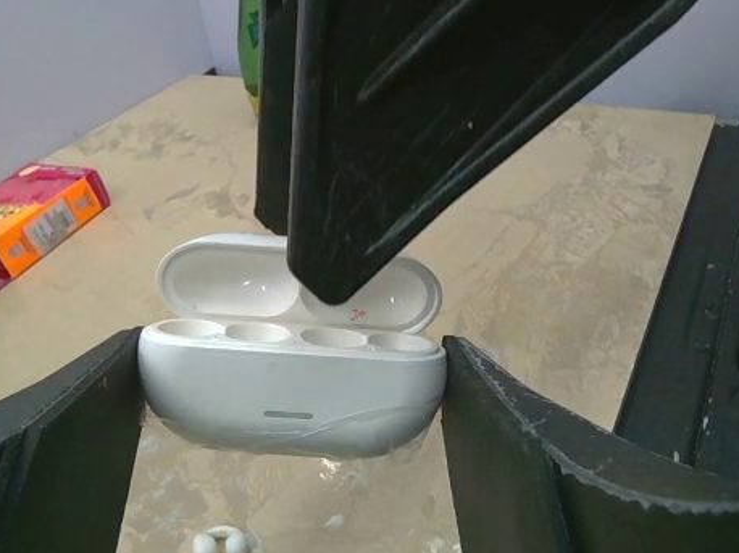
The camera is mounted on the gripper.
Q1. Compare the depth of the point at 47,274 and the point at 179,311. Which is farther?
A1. the point at 47,274

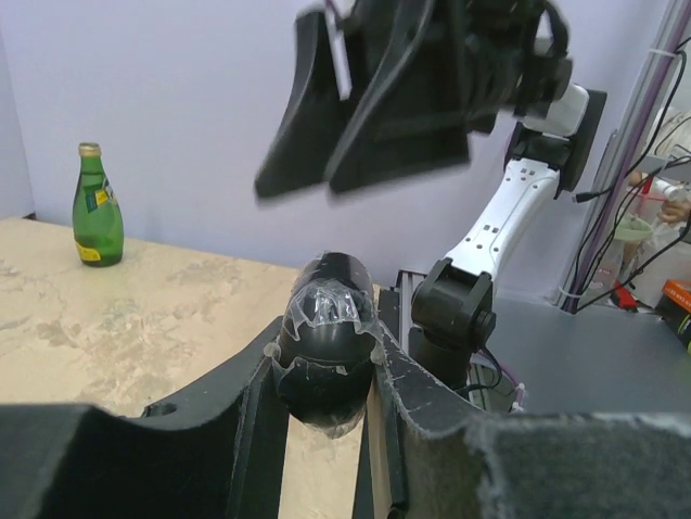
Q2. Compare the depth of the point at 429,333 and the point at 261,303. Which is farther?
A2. the point at 261,303

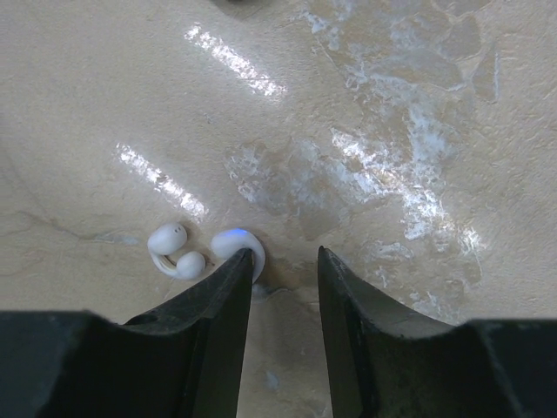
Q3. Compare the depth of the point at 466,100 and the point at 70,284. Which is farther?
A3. the point at 70,284

